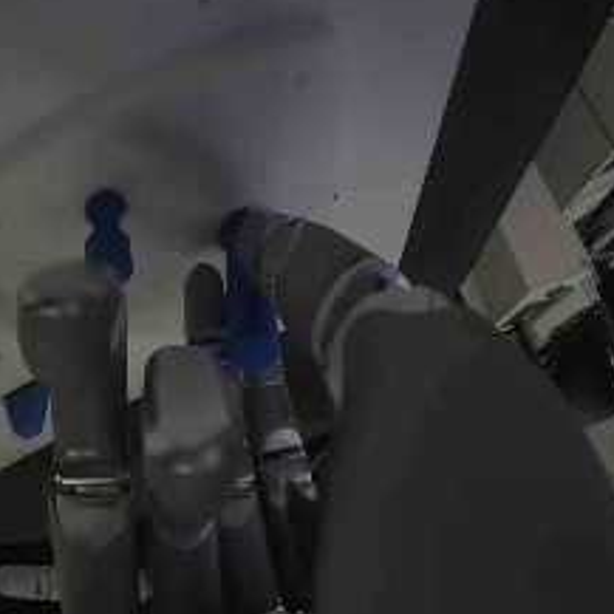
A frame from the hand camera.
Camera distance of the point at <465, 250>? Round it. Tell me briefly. Close to 26 centimeters.
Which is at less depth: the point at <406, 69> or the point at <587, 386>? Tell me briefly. The point at <406, 69>, I think.
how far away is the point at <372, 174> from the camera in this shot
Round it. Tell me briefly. About 15 centimeters.
